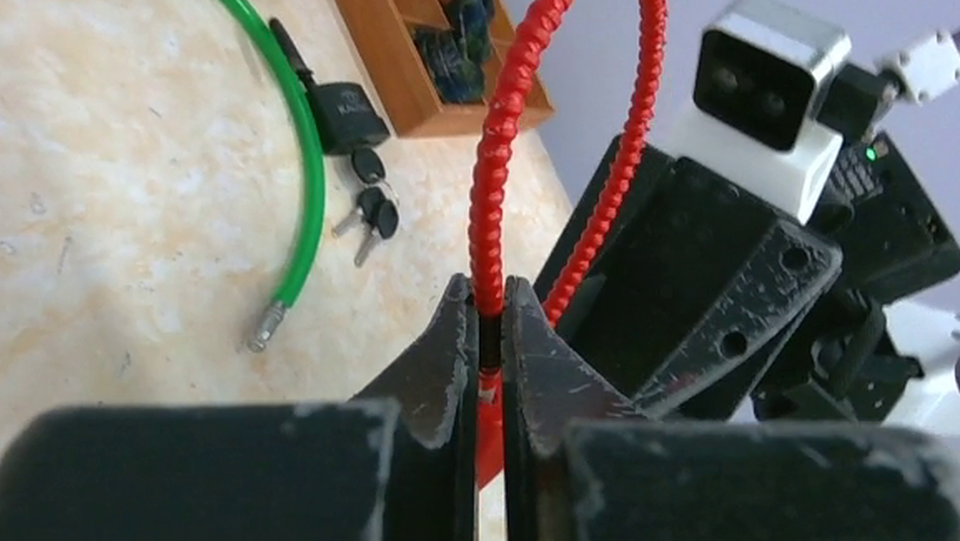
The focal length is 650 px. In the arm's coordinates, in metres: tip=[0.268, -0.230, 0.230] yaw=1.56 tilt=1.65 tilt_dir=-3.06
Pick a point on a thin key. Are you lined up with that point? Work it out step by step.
Thin key: at (385, 225)
Spot straight below the gripper: (66, 525)
Gap right in the picture ≈ 0.110 m
Gap up in the picture ≈ 0.238 m
Picture right, in the arm's axes = (cos(yaw), sin(yaw)) = (cos(1.56), sin(1.56)) = (0.011, 1.000)
Picture up, in the arm's axes = (-sin(yaw), cos(yaw)) = (-1.000, 0.011)
Move = gap right × picture right + gap up × picture up = 0.110 × (0.011, 1.000) + 0.238 × (-1.000, 0.011) = (-0.237, 0.113) m
New position = tip + move = (0.268, -0.230) + (-0.237, 0.113) = (0.031, -0.117) m
Distance to move = √((-0.237)² + 0.113²) = 0.263 m
Lined up (within 0.02 m)? 0.263 ≥ 0.02, so no
